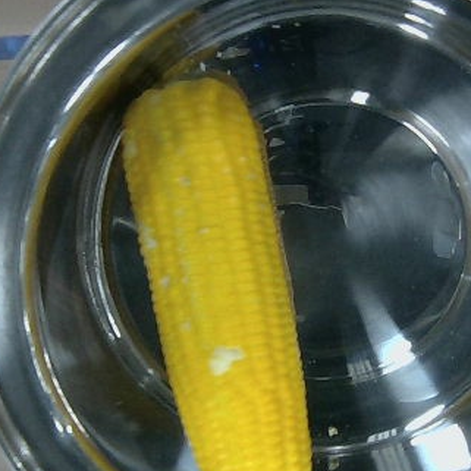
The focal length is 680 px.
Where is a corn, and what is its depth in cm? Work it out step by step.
Pixel: (191, 143)
Edge pixels: (164, 350), (295, 325)
Apparent span = √((295 - 164)² + (350 - 325)²) = 133 px
Real span ≈ 4.2 cm
Depth = focal length × real span / apparent span = 680 × 4.2 / 133 = 21.5 cm
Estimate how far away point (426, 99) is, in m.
0.279
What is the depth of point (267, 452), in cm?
21.2
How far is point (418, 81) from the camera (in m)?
0.276
